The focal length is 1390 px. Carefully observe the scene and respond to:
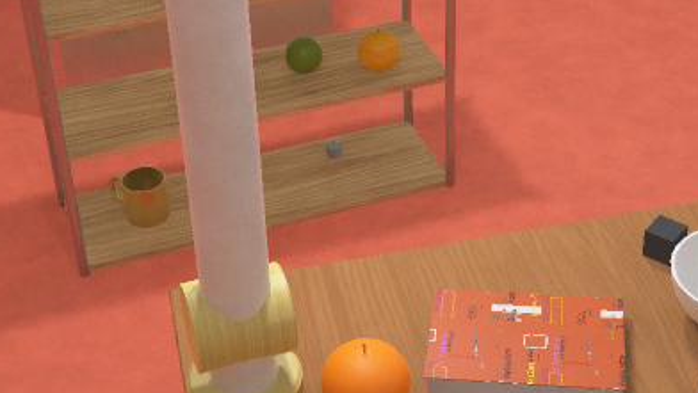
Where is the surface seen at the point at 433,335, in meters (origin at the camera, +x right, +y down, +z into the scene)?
(0.078, 0.127, 1.284)

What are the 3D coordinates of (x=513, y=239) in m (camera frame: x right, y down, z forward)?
(0.170, 0.044, 1.432)

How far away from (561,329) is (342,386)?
0.734 ft

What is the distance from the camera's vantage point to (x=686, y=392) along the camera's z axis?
124.7 cm

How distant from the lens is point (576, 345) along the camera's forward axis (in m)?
1.264

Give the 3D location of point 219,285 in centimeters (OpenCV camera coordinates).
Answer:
(-10.4, 7.2, 113.9)

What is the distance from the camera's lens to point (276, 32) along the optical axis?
2820 mm

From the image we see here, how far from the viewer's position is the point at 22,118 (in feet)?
9.413

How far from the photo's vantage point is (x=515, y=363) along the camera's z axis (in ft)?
4.099

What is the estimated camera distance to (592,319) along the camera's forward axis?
1292mm

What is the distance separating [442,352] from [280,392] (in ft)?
0.501

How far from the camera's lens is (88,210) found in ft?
8.480

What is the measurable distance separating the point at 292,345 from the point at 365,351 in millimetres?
63

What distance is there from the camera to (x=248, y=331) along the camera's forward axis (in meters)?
1.166

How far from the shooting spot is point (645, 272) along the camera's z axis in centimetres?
138.1
